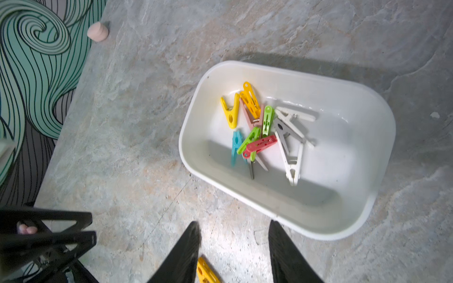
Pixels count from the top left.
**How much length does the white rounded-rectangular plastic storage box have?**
It comes to about 246 mm.

